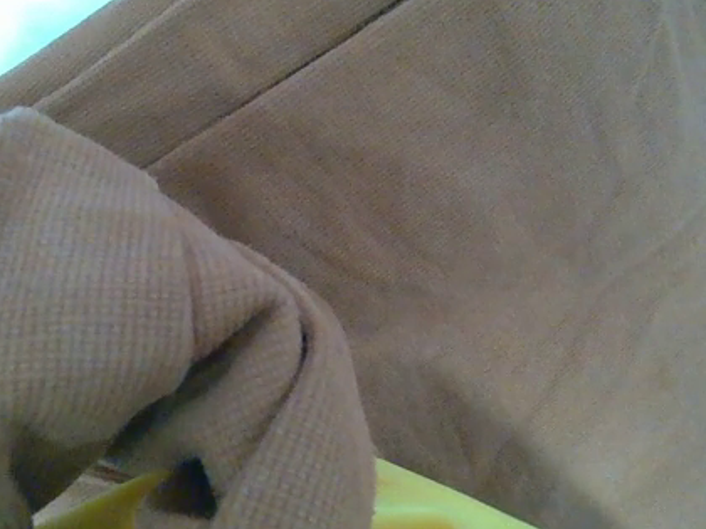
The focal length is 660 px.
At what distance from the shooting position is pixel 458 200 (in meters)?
0.138

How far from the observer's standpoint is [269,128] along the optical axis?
123mm

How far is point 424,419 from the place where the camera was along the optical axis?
0.465 feet

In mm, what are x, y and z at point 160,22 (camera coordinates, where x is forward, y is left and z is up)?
(116, 35, 44)

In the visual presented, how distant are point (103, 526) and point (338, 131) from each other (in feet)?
0.274

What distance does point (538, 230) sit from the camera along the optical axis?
146 millimetres

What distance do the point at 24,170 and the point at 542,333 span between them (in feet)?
0.375

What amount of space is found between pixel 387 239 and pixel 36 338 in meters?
0.086

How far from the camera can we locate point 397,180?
133mm

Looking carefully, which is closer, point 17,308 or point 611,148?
point 17,308

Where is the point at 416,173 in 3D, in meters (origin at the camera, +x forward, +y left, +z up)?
(0.134, -0.012, 0.018)

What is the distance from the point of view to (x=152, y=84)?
0.381 feet

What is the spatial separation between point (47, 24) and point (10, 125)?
69 mm

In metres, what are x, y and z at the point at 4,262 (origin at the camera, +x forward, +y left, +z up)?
(0.060, 0.034, 0.000)

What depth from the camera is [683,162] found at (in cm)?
15.4

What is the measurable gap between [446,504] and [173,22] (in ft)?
0.301

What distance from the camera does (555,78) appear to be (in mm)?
141

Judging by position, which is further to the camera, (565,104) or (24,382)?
(565,104)

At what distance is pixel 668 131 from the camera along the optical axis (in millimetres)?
152

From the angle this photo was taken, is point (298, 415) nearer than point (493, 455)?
Yes

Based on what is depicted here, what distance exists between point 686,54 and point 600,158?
0.031 meters
